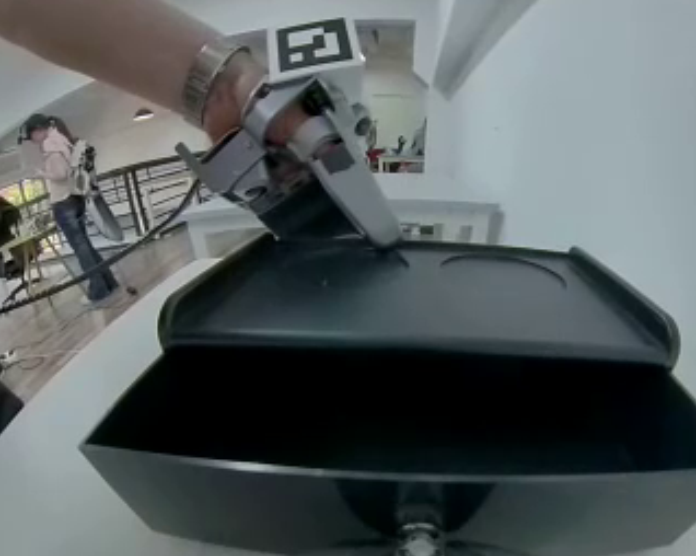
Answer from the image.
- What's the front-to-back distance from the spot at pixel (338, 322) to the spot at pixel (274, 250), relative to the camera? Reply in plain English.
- by 9.9 cm
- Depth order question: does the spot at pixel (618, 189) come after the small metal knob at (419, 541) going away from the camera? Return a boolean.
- True
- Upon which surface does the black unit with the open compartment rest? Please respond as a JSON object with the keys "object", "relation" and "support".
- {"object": "black unit with open compartment", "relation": "on", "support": "white table"}
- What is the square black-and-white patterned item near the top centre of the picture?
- It is a fiducial marker.
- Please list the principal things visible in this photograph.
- Black drawer unit, hand-held gripper, arm, patterned marker, standing person, railing, white tables
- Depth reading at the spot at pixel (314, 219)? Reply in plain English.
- Looks like 27.8 cm.
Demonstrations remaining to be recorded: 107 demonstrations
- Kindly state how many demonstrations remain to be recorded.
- There are 107 demonstrations remaining to be recorded.
